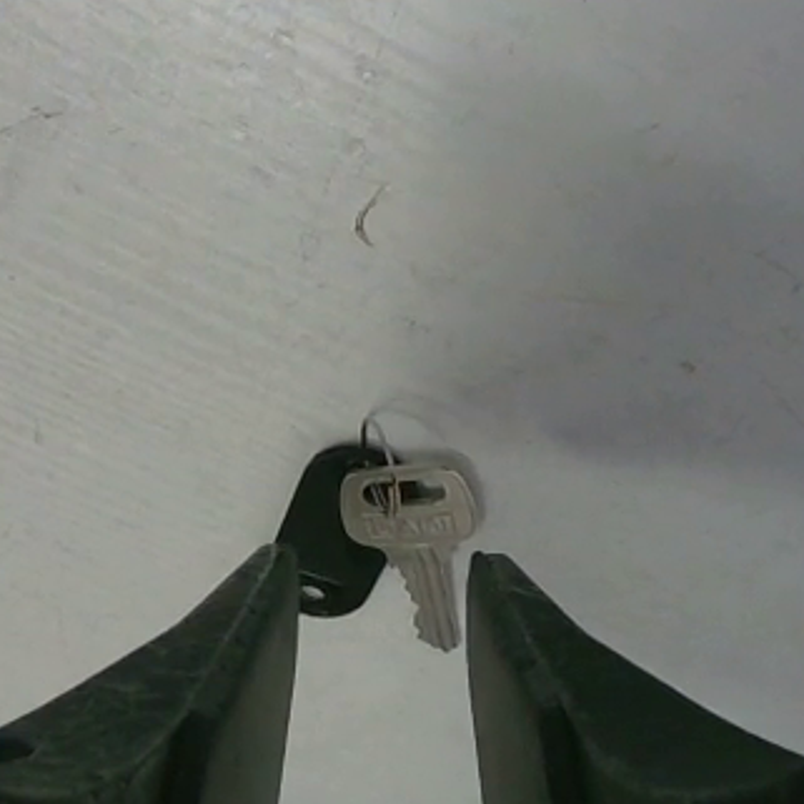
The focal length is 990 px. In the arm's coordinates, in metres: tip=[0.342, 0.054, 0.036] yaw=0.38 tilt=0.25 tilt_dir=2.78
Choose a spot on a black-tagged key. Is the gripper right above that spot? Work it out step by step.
Black-tagged key: pixel (341, 569)
Where the gripper would land: (417, 432)
Offset right in the image ≈ -0.014 m
Offset up in the image ≈ -0.037 m
Image right, in the arm's axes = (cos(yaw), sin(yaw)) = (cos(0.38), sin(0.38)) = (0.929, 0.371)
Image up, in the arm's axes = (-sin(yaw), cos(yaw)) = (-0.371, 0.929)
Move = offset right · image right + offset up · image up = -0.014 · (0.929, 0.371) + (-0.037) · (-0.371, 0.929) = (0.001, -0.040) m
New position = tip + move = (0.342, 0.054) + (0.001, -0.040) = (0.343, 0.014) m
Distance to move = √(0.001² + (-0.040)²) = 0.040 m
Lined up (within 0.02 m)? 0.040 ≥ 0.02, so no
